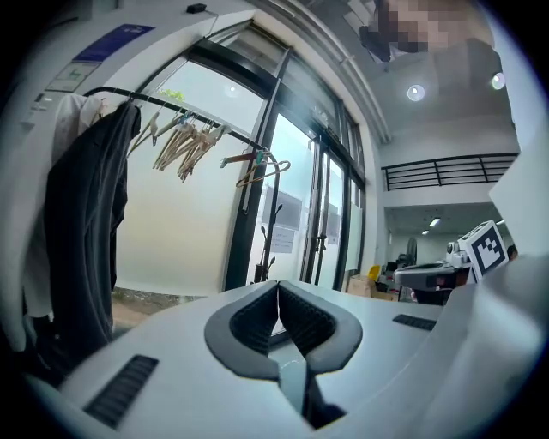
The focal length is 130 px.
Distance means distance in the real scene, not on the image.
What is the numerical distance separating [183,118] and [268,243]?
0.601 meters

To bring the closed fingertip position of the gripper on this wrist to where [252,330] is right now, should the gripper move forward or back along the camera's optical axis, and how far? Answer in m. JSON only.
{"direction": "back", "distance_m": 0.040}

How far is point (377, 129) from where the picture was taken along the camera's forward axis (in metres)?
2.906

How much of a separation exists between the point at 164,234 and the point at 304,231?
1122 millimetres

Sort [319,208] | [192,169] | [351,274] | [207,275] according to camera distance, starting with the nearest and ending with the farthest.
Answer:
1. [192,169]
2. [207,275]
3. [319,208]
4. [351,274]

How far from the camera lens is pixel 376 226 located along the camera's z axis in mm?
2208

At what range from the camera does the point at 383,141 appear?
3.201 meters

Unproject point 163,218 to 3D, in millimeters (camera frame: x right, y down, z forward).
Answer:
(-626, -2, 587)

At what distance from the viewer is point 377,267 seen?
6.341 feet

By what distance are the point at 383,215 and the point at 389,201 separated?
0.570m

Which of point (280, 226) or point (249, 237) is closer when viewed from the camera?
point (249, 237)

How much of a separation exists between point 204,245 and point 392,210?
14.750 ft

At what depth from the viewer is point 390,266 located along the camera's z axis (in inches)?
136.66

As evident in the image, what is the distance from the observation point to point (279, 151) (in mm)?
1086

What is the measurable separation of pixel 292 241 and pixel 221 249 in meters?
0.624

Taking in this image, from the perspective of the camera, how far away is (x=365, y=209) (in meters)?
2.403

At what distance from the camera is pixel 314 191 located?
1.300 meters

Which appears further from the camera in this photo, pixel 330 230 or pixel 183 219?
pixel 330 230

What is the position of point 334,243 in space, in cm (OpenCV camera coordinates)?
(77.4, 33.9, 162.0)

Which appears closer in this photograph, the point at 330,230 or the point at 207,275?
the point at 207,275

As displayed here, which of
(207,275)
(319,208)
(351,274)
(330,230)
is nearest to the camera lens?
(207,275)

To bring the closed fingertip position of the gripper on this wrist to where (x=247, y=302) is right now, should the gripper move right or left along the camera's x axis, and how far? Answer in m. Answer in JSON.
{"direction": "left", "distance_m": 0.026}

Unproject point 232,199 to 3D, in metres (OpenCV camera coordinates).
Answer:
(-0.297, -0.131, 0.845)

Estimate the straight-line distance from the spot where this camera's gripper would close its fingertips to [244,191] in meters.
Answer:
0.751

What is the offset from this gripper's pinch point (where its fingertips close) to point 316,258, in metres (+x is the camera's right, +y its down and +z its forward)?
(0.437, 0.381, 1.225)

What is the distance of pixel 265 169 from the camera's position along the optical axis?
982mm

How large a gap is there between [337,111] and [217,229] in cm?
333.8
